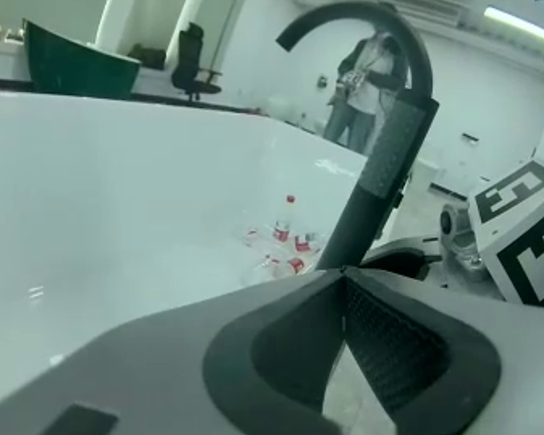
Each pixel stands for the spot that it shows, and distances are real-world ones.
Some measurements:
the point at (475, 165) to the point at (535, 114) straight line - 140 centimeters
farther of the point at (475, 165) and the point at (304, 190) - The point at (475, 165)
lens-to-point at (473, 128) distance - 289 centimeters
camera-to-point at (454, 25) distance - 214 centimeters
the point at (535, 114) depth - 221 centimeters
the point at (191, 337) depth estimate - 14 centimeters
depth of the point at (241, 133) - 101 centimeters
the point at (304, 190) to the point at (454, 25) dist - 375 centimeters
